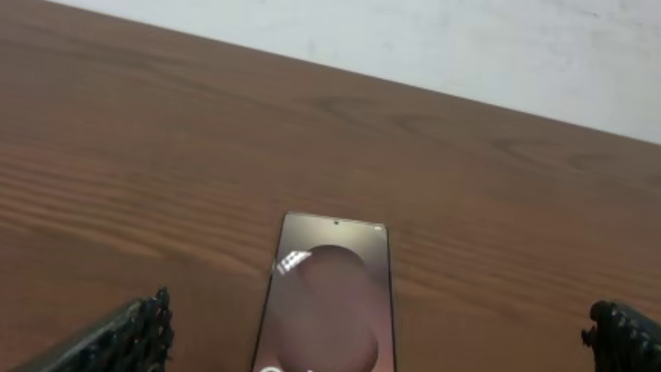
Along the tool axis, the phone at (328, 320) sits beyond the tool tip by 0.150 meters.
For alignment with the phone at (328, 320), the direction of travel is left.
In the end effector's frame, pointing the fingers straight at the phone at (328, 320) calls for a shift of 0.038 meters left and 0.147 meters down.
